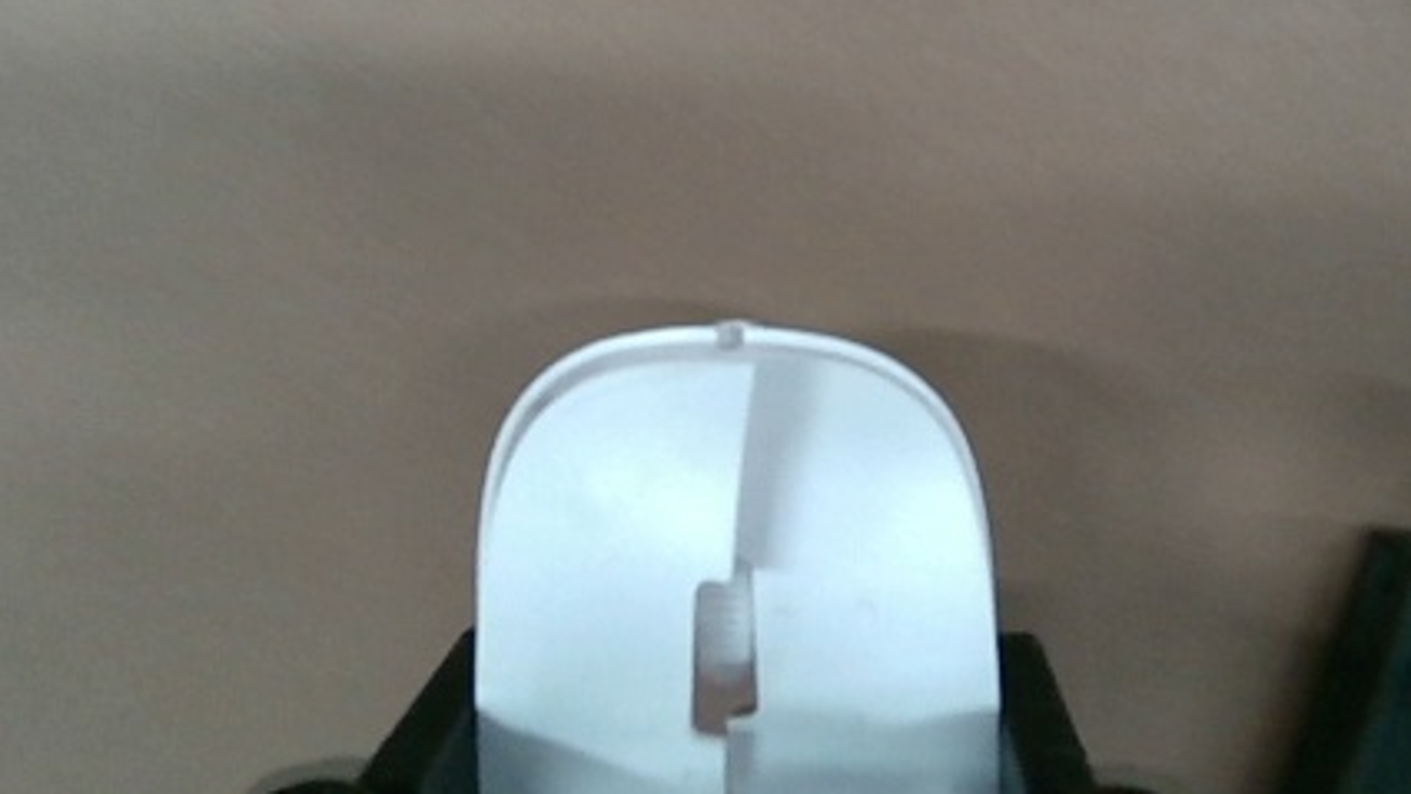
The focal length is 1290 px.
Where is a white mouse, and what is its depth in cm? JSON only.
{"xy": [735, 676], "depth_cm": 12.9}
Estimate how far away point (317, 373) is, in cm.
17.0
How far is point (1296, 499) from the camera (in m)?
0.170
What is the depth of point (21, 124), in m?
0.166
